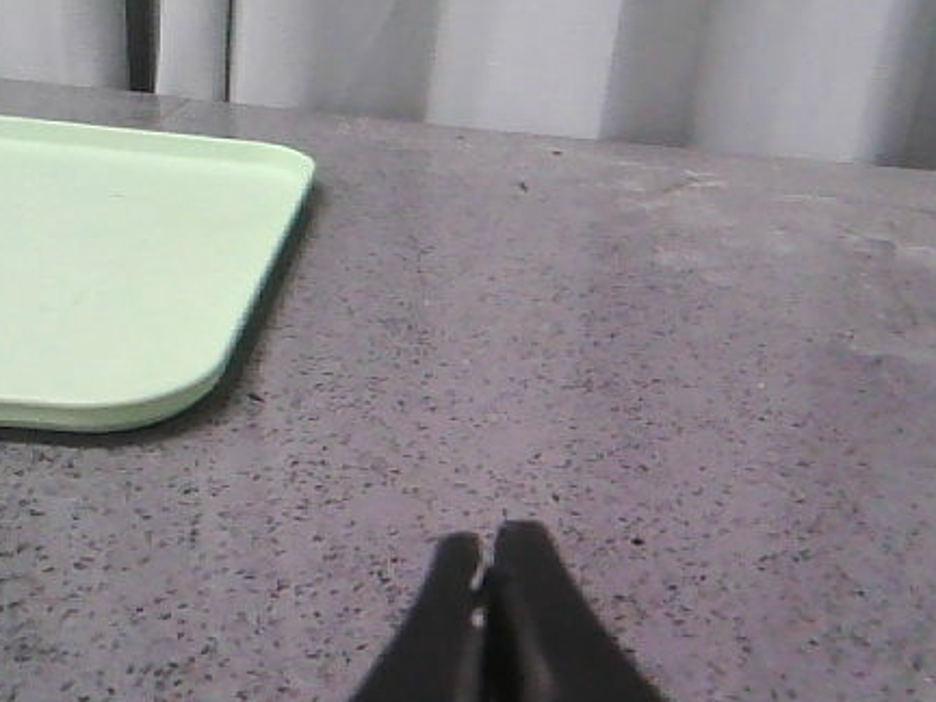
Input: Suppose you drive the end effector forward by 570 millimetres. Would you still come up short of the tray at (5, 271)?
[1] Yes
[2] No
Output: [2] No
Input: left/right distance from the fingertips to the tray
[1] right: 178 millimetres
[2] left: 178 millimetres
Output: [2] left: 178 millimetres
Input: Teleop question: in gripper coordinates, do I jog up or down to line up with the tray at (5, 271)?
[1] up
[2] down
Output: [2] down
